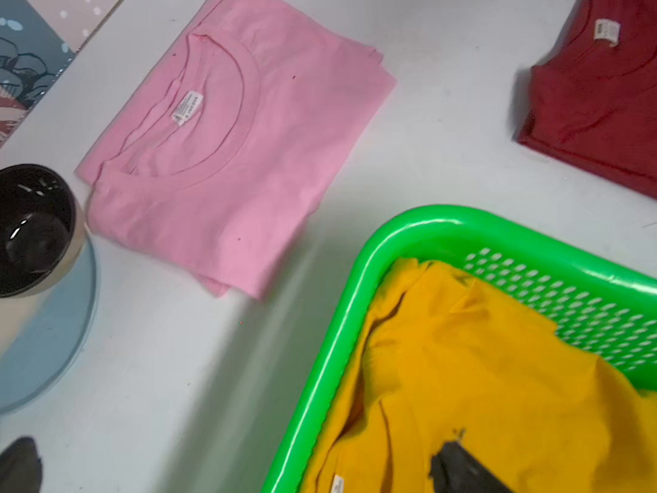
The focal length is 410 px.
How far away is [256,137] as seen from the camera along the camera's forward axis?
38.7 centimetres

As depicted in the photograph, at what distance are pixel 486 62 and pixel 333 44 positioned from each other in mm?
147

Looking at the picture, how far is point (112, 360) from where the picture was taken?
0.34m

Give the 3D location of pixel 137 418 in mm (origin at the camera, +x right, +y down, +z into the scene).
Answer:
(-163, 137, 325)

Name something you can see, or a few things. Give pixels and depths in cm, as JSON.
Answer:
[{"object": "black bowl", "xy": [13, 231], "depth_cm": 32.5}, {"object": "painted plate", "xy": [19, 350], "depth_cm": 32.6}]

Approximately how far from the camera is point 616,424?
12.70 inches

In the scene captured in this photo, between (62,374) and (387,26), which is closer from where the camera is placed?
(62,374)

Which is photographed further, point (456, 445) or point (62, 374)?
point (62, 374)

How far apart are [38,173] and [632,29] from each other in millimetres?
554

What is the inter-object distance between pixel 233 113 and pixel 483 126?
0.24 m

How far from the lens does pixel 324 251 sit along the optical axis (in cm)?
37.0

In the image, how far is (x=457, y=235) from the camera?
0.28 m

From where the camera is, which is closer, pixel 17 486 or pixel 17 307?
pixel 17 486

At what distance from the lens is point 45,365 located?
0.33 metres

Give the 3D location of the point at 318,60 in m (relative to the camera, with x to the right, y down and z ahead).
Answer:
(-0.013, -0.181, 0.420)

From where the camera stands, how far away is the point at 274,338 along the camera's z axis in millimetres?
348

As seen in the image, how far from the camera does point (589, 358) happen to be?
13.04 inches

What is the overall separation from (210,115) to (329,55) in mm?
136
